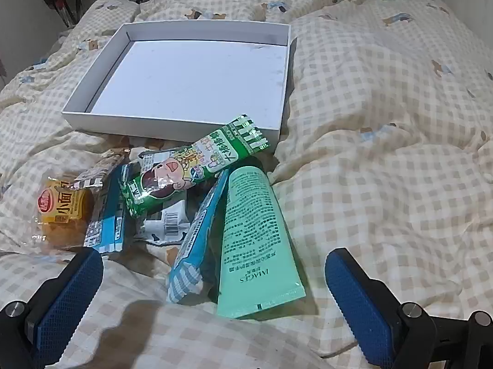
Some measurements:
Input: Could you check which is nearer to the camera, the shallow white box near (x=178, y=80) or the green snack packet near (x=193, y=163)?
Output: When the shallow white box near (x=178, y=80) and the green snack packet near (x=193, y=163) are compared by distance to the camera, the closer is the green snack packet.
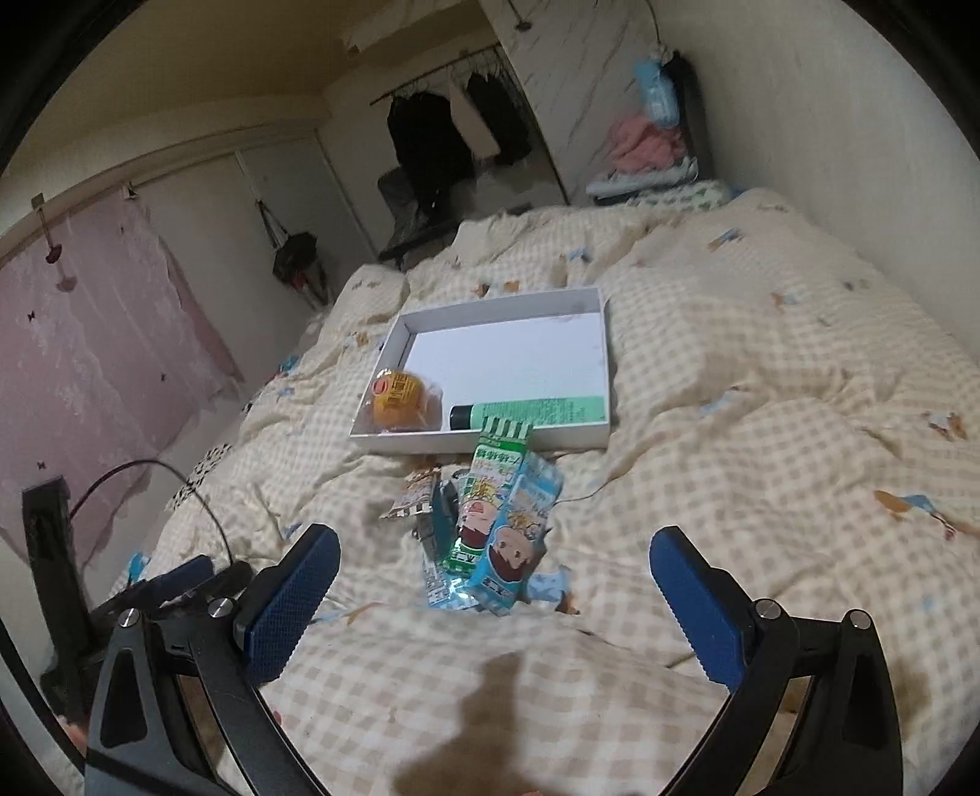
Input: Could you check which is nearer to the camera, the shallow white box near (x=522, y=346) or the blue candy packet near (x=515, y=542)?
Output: When the shallow white box near (x=522, y=346) and the blue candy packet near (x=515, y=542) are compared by distance to the camera, the closer is the blue candy packet.
